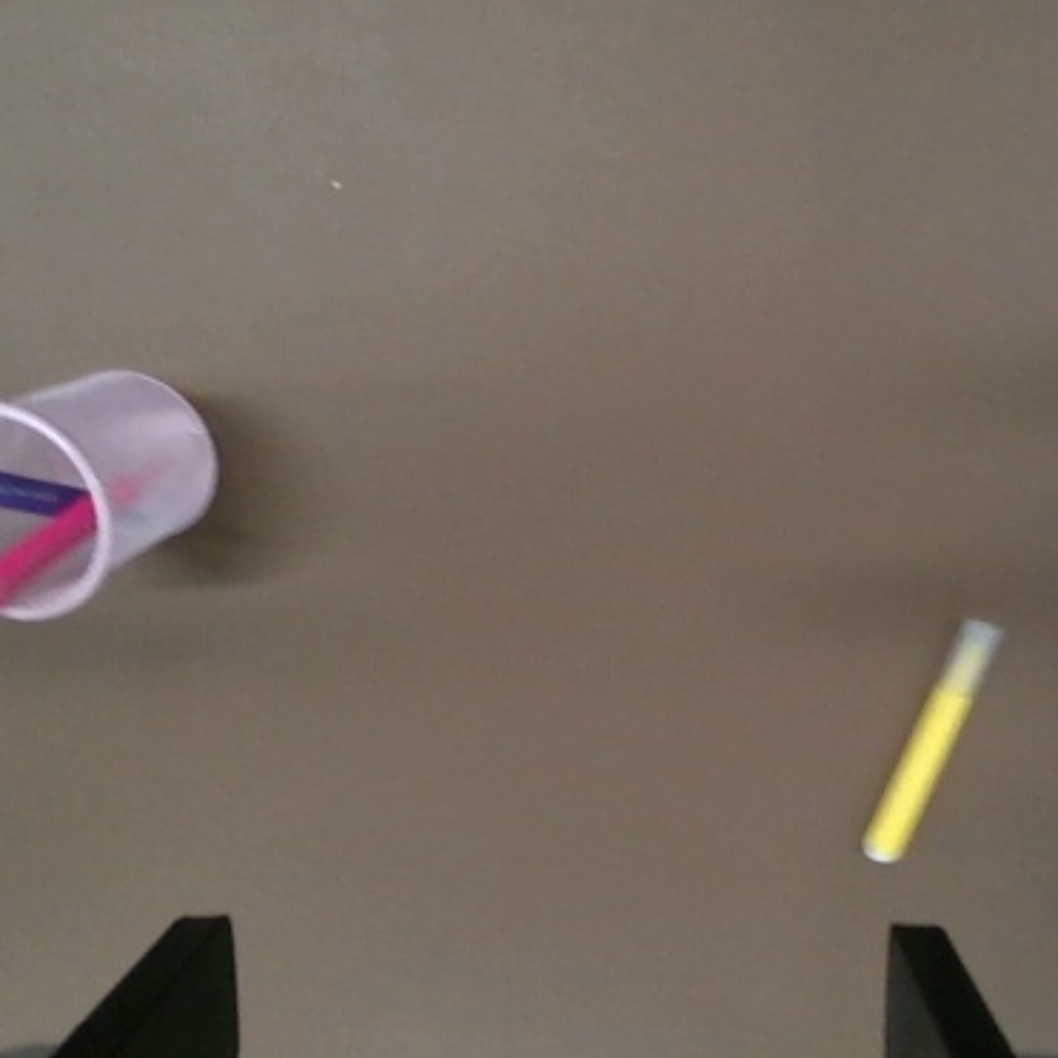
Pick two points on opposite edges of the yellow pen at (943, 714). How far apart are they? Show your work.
Actual span ~ 13.3 cm
Endpoints: (876, 861), (986, 622)
Span in pixels = sqrt((986 - 876)**2 + (861 - 622)**2) = 263 px
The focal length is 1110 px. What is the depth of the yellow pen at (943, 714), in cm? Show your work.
Distance from the camera = focal length * actual span / span in pixels = 1110 * 13.3 / 263 = 56.1 cm
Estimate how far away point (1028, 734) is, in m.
0.526
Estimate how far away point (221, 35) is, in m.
0.468
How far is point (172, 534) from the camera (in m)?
0.541
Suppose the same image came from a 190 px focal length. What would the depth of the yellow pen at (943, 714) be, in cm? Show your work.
Distance from the camera = focal length * actual span / span in pixels = 190 * 13.3 / 263 = 9.6 cm
